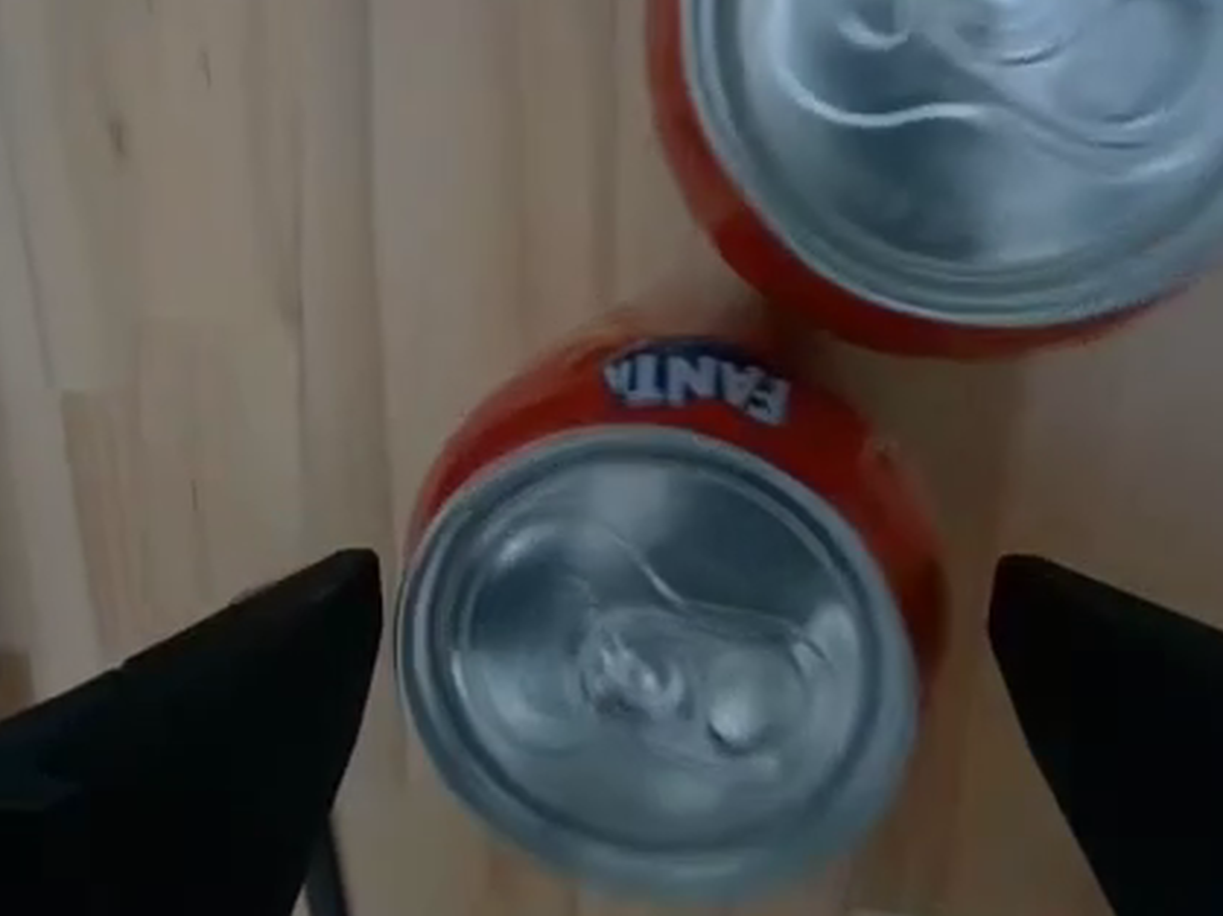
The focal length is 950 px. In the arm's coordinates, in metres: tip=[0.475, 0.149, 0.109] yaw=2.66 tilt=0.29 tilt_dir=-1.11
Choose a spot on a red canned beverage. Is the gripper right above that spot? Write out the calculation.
Red canned beverage: at (672, 619)
Going straight down, the gripper lands at: (697, 601)
Gap right in the picture ≈ 0.000 m
Gap up in the picture ≈ 0.004 m
Picture right, in the arm's axes = (cos(yaw), sin(yaw)) = (cos(2.66), sin(2.66)) = (-0.886, 0.463)
Picture up, in the arm's axes = (-sin(yaw), cos(yaw)) = (-0.463, -0.886)
Move = gap right * picture right + gap up * picture up = 0.000 * (-0.886, 0.463) + 0.004 * (-0.463, -0.886) = (-0.002, -0.004) m
Goal = tip + move = (0.475, 0.149) + (-0.002, -0.004) = (0.473, 0.145) m
Length of the move = sqrt((-0.002)^2 + (-0.004)^2) = 0.004 m
Lined up (within 0.02 m)? 0.004 < 0.02, so yes
